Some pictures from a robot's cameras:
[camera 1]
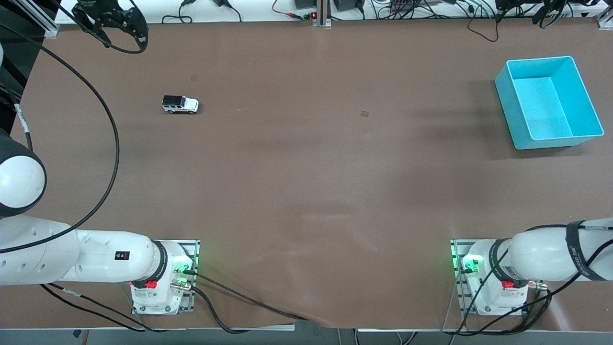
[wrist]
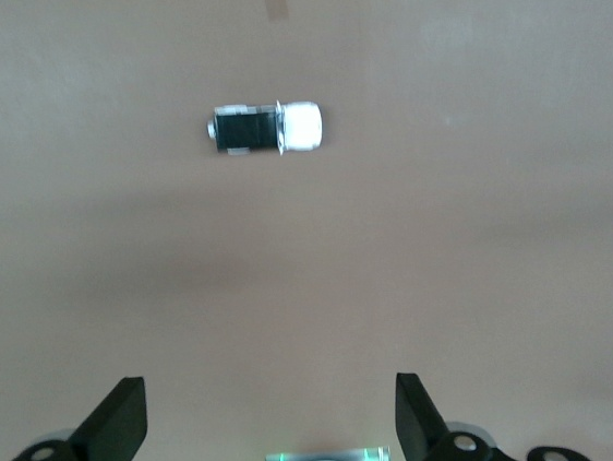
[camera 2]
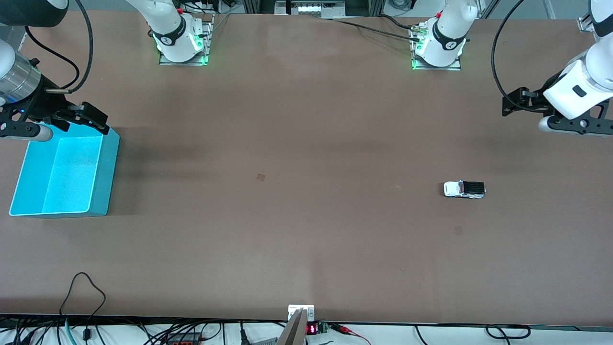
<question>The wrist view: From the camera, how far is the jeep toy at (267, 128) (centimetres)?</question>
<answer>About 49.3 centimetres.</answer>
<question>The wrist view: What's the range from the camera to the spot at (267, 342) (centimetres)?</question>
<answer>Depth: 60.7 centimetres.</answer>
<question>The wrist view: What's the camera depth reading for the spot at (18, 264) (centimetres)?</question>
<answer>Looks like 57.3 centimetres.</answer>
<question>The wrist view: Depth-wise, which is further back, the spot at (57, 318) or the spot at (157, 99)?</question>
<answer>Farther: the spot at (57, 318)</answer>
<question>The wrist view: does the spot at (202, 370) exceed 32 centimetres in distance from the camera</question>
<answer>yes</answer>
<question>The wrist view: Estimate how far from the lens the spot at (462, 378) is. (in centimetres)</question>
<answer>Depth: 62.4 centimetres.</answer>
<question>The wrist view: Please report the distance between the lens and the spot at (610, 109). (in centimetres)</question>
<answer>It's 51.2 centimetres away.</answer>
